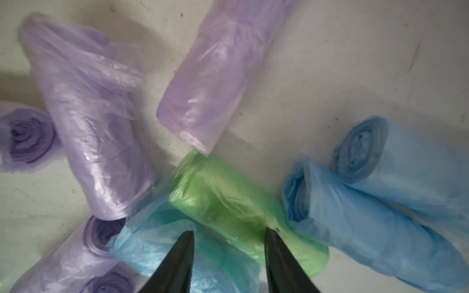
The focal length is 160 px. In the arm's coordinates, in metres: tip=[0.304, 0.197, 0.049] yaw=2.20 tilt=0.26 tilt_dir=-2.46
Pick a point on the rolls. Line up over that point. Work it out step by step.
Rolls: pixel (221, 203)
Spot straight below the gripper: (230, 236)
Offset right in the picture ≈ -0.005 m
Offset up in the picture ≈ 0.019 m
Picture right, in the arm's axes = (cos(yaw), sin(yaw)) = (cos(2.20), sin(2.20)) = (-0.589, 0.808)
Picture up, in the arm's axes = (-sin(yaw), cos(yaw)) = (-0.808, -0.589)
Move = offset right * picture right + offset up * picture up = -0.005 * (-0.589, 0.808) + 0.019 * (-0.808, -0.589) = (-0.012, -0.015) m
Target = tip + move = (0.304, 0.197) + (-0.012, -0.015) = (0.292, 0.182) m
Length of the move = sqrt((-0.012)^2 + (-0.015)^2) = 0.019 m
Already lined up (within 0.02 m)? 0.019 < 0.02, so yes
